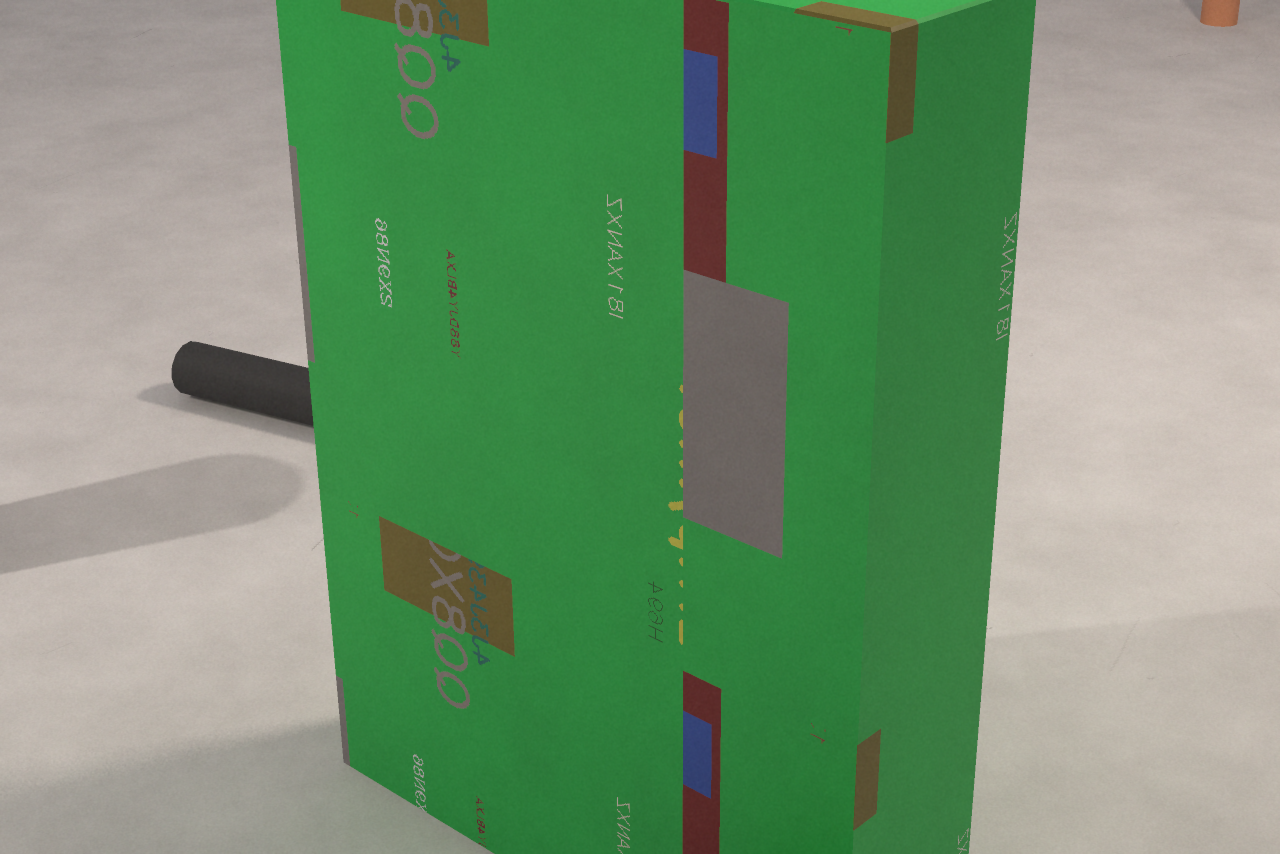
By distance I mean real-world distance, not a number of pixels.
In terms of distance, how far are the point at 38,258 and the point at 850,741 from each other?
730mm

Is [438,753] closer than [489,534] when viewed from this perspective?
No

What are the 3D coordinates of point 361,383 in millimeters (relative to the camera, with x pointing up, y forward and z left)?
(13, 571, 81)

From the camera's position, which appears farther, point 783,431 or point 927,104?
point 783,431

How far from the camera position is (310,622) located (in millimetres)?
730

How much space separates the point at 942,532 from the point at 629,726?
0.366 feet

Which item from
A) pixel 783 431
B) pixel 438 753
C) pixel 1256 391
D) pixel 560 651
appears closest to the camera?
pixel 783 431

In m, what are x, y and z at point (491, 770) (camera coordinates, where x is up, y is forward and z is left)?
(-0.103, 0.591, 0.045)

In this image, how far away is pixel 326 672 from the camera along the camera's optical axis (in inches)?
27.53

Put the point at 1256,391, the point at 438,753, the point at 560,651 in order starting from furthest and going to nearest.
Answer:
the point at 1256,391 > the point at 438,753 > the point at 560,651

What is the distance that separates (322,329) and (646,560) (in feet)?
0.431

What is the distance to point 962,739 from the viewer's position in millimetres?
520

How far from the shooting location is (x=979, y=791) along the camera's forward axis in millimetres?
632

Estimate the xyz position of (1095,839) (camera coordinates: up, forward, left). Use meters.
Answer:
(-0.128, 0.610, -0.141)

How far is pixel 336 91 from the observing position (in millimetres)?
534

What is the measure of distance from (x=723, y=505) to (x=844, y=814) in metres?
0.083

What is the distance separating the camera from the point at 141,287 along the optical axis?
103.8 cm

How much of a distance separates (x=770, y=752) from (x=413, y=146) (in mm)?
184

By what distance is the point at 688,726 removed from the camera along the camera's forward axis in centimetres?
52.0

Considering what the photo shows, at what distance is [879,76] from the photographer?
16.07 inches

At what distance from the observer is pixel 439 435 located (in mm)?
553

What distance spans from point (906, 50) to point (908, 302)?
58 mm
